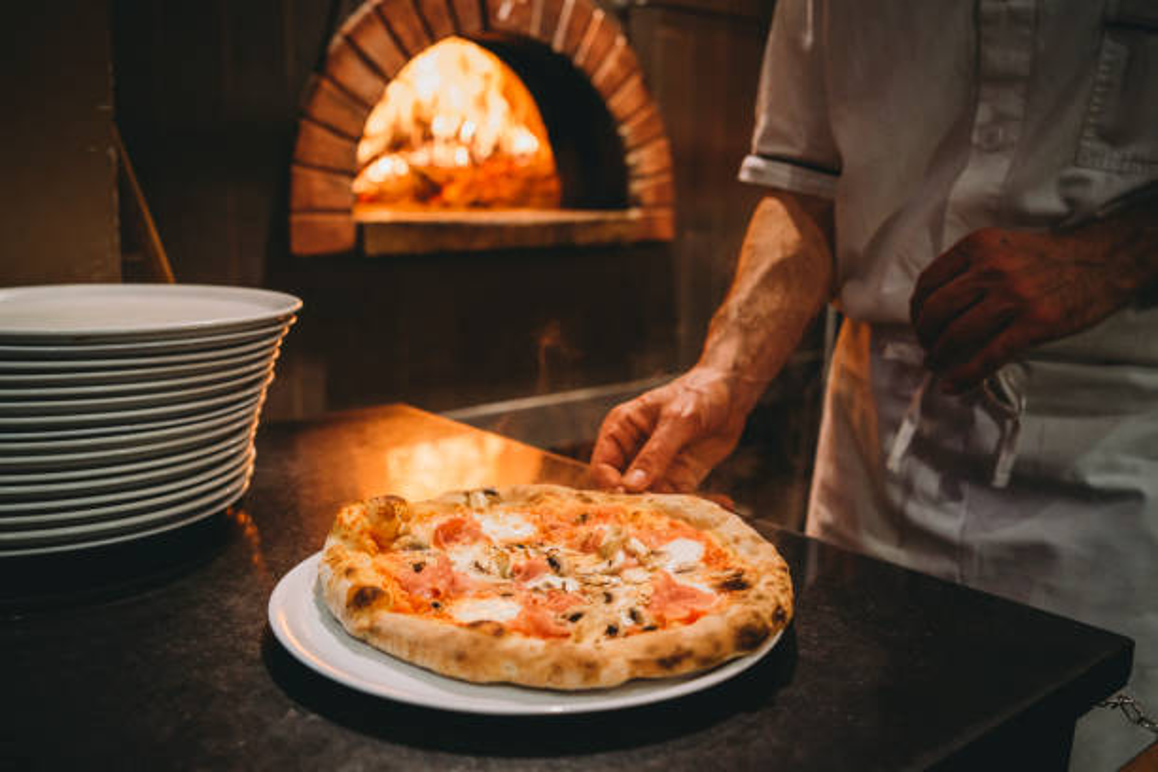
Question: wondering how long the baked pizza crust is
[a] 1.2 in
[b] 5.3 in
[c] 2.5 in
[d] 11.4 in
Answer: d

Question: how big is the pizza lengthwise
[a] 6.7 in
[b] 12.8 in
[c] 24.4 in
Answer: b

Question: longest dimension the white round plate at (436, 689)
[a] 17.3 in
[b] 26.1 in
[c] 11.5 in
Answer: c

